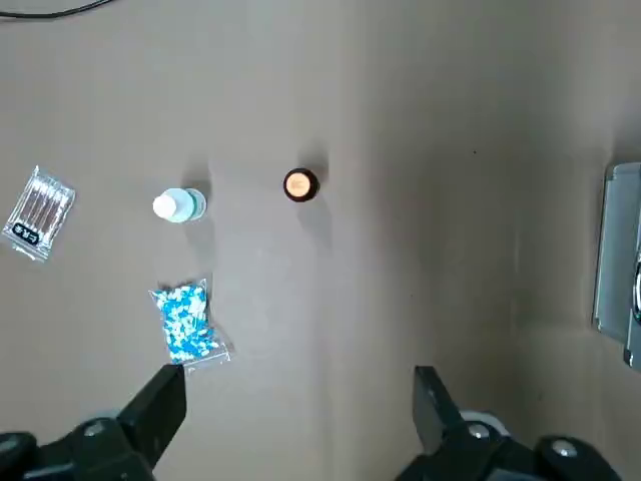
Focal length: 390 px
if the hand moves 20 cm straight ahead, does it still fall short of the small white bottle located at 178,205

Yes

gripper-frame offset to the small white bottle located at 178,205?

Left by 18.2 cm, then up by 5.8 cm, then forward by 35.0 cm

